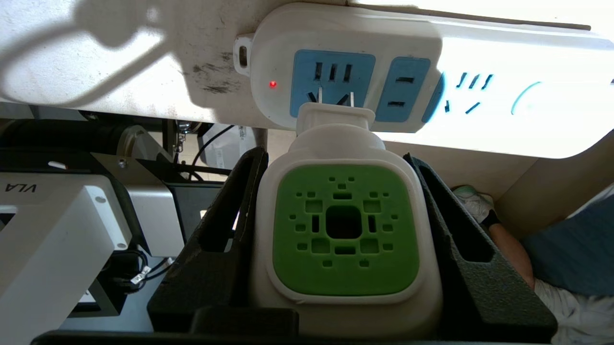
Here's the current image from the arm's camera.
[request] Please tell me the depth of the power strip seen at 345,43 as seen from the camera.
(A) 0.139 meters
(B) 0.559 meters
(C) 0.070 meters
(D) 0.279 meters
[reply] (A)
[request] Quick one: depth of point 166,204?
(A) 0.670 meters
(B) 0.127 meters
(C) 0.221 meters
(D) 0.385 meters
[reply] (D)
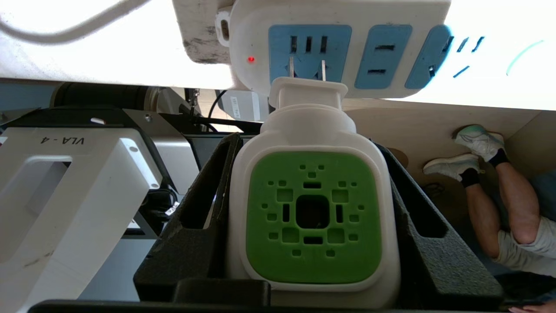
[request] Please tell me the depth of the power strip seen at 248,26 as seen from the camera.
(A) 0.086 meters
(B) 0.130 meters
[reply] (B)
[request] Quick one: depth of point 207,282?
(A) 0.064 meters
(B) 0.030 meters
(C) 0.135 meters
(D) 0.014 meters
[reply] (A)
